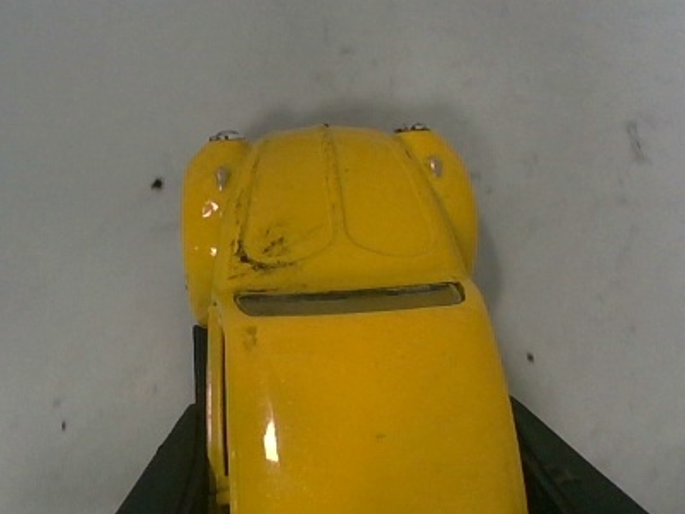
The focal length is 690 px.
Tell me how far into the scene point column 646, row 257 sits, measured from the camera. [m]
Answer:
0.132
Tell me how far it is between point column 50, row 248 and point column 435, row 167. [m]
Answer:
0.068
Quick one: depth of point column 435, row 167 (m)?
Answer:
0.109
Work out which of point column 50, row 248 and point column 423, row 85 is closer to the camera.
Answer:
point column 50, row 248
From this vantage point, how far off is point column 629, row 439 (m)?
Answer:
0.120
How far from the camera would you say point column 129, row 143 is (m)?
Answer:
0.127
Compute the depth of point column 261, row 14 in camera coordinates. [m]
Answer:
0.142
